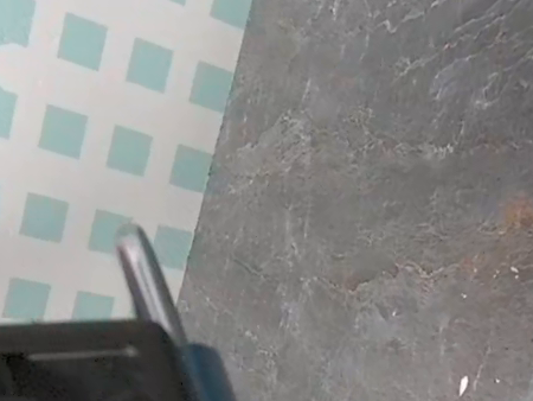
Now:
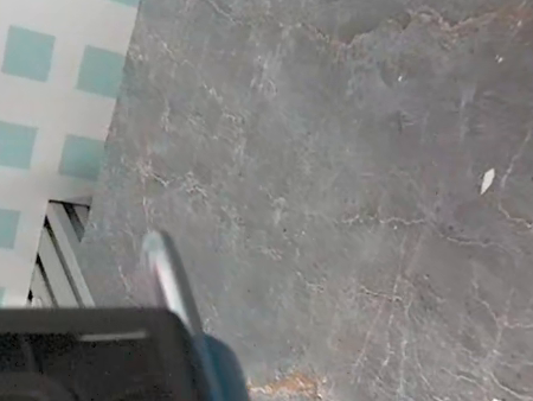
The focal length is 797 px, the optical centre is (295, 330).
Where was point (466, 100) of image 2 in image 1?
[442, 327]
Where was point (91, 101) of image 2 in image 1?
hidden
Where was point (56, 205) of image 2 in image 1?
out of view
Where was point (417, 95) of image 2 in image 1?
[407, 325]
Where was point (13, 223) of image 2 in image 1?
out of view
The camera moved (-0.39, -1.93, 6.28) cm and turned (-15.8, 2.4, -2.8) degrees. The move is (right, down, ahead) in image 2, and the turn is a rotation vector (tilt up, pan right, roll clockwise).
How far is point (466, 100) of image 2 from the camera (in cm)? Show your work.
Match in image 1: (442, 327)
Lens distortion: small, but non-square pixels can throw off triangulation
Depth by eye: about 23.0 cm
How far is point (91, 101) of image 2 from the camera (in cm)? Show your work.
Match in image 1: hidden, so can't triangulate
Depth by eye: about 55.9 cm
